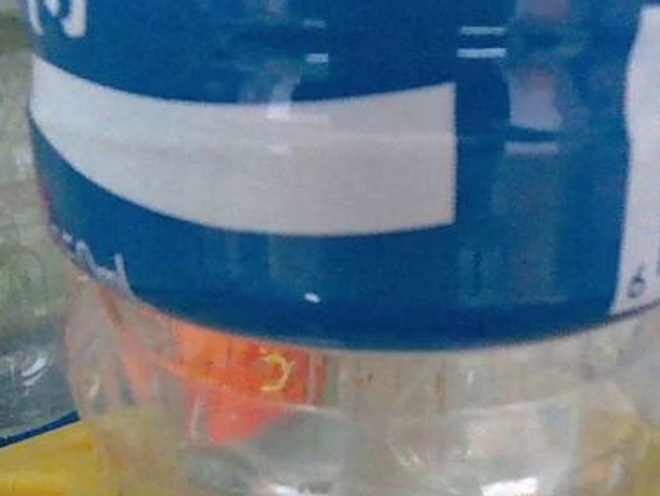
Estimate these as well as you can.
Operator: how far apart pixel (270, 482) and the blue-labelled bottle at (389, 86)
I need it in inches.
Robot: roughly 1.4 in
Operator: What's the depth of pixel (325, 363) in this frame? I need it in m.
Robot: 0.062 m.
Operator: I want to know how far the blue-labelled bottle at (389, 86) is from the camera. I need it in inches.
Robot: Around 2.1 in.
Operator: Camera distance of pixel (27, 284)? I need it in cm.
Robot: Depth: 22.0 cm.
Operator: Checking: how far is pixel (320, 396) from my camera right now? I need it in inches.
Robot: About 2.5 in.
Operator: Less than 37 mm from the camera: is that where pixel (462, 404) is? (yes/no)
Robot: No
